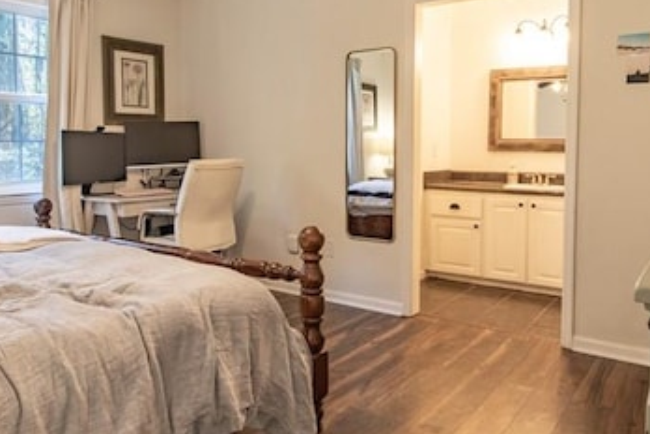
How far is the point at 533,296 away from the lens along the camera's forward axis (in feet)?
14.7

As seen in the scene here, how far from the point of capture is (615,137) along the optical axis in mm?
3093

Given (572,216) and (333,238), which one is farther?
(333,238)

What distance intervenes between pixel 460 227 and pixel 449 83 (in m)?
1.36

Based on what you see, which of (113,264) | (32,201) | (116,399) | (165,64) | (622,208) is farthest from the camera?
(165,64)

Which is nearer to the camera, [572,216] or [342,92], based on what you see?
[572,216]

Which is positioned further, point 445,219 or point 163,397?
point 445,219

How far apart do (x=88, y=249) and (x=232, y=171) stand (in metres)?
1.57

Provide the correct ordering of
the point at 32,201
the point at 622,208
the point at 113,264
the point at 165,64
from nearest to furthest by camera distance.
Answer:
the point at 113,264
the point at 622,208
the point at 32,201
the point at 165,64

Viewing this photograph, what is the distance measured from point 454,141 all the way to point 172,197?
2559 mm

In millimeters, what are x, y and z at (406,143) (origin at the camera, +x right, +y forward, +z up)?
(548, 3870, 507)

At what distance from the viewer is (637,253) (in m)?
3.11

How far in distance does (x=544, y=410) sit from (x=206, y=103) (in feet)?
11.6

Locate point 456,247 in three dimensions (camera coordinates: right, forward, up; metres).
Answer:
(1.08, 4.79, -0.24)

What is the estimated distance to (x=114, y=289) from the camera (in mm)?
1879

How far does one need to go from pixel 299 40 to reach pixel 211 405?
3087mm

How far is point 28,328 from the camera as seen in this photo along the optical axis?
154 centimetres

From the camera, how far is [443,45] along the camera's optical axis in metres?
5.04

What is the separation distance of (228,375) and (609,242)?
2299 millimetres

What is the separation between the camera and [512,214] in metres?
4.50

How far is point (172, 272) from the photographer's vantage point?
2072 millimetres

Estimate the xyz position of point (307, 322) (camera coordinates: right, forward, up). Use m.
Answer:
(-0.07, 2.34, -0.42)

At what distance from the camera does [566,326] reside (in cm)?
335
